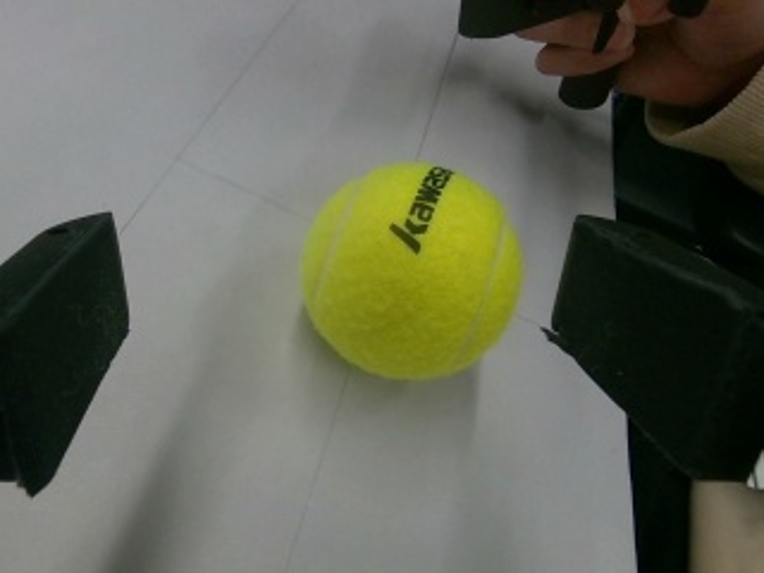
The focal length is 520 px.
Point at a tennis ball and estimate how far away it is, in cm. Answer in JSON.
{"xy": [411, 256], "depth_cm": 13.1}
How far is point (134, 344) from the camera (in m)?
0.160
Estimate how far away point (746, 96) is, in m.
0.233
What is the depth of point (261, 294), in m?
0.183
